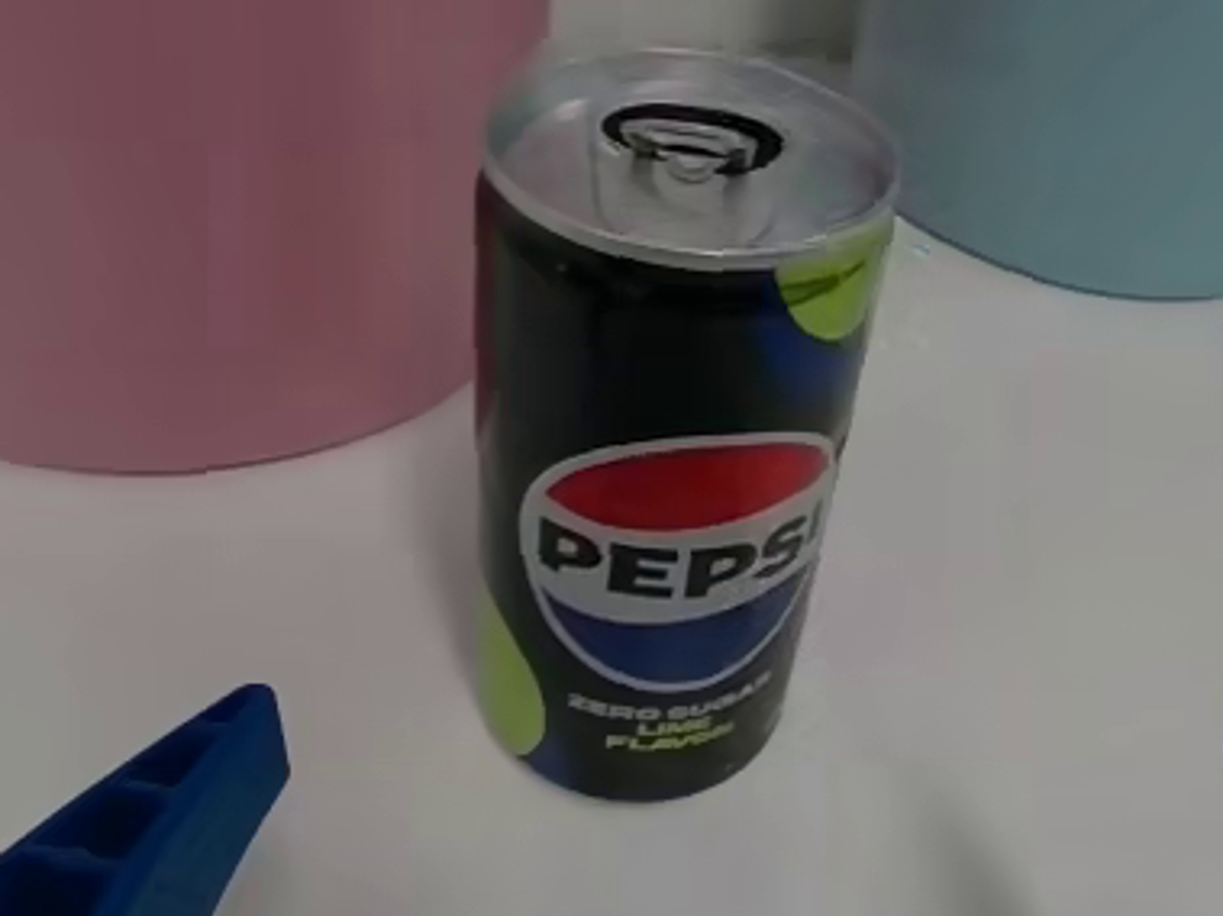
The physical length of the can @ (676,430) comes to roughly 11.2cm.
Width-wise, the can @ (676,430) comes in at 5.0cm.
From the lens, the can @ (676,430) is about 15.1cm away.
